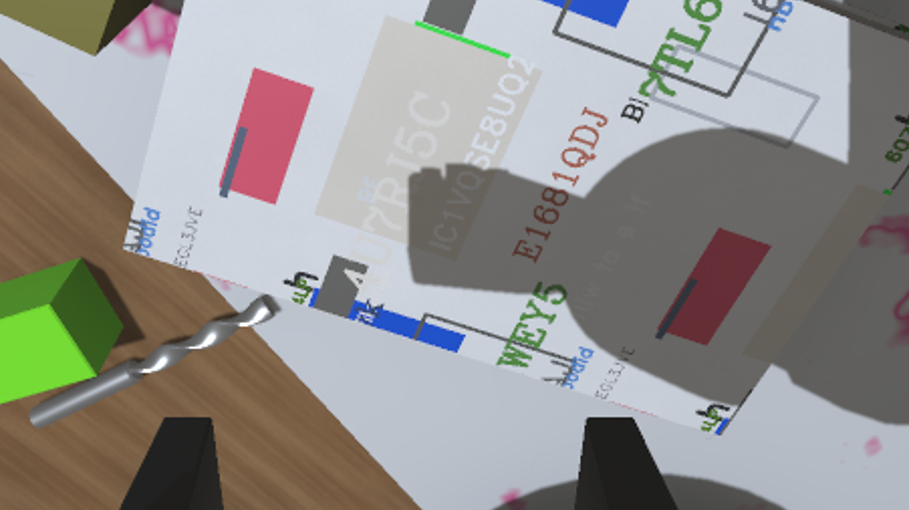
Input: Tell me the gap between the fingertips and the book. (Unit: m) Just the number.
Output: 0.109
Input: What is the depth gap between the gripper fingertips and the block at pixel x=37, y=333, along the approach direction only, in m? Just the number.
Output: 0.113
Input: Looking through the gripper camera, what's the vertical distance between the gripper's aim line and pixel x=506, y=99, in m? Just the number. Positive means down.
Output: -0.007
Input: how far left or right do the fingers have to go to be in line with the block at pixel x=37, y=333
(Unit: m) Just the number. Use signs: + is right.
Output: -0.100
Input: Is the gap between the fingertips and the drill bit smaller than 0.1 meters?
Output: Nope
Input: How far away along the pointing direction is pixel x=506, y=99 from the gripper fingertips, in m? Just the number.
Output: 0.106
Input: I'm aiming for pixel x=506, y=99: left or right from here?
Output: right
